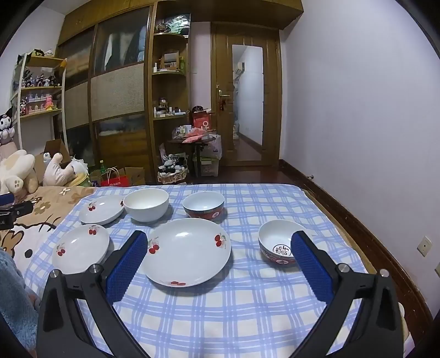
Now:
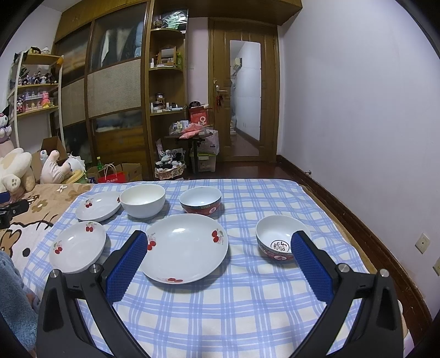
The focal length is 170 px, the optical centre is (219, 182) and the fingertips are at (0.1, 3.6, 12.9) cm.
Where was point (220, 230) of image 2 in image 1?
[223, 234]
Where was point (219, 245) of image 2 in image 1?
[222, 249]
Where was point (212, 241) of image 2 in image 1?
[215, 245]
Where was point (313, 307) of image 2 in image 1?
[314, 311]
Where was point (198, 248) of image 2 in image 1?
[201, 252]
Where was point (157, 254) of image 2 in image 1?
[160, 257]
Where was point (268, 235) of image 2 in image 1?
[270, 239]
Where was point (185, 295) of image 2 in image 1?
[187, 298]
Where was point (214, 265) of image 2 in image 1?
[216, 269]
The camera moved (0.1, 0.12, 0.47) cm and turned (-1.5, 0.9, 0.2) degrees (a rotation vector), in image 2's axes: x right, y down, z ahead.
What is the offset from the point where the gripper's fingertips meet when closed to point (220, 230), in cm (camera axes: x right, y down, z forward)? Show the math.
Match in image 1: (223, 234)
Lens distortion: small
Without the rotation = (223, 234) rotated by (1.5, -0.9, -0.2) degrees = (220, 229)
Parallax in y = 229 - 230 = -1 px, too small to triangulate
Estimated depth ~ 34.2 cm
Right of the camera ~ 0.3 cm
Down from the camera ~ 9.9 cm
From the fingertips = (right, down, depth) - fingertips = (0.3, 9.9, 34.2) - (0.1, 3.6, 12.9) = (0.2, 6.3, 21.3) cm
Between the fingers? no
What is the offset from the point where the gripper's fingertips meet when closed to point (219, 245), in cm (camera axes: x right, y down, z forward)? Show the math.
Match in image 1: (222, 249)
Lens distortion: small
Without the rotation = (222, 249) rotated by (1.5, -0.9, -0.2) degrees = (220, 244)
Parallax in x = 220 - 219 = 1 px, too small to triangulate
Estimated depth ~ 32.1 cm
Right of the camera ~ 0.0 cm
Down from the camera ~ 12.5 cm
From the fingertips = (right, down, depth) - fingertips = (0.0, 12.5, 32.1) - (0.1, 3.6, 12.9) = (-0.1, 8.9, 19.2) cm
Between the fingers? no
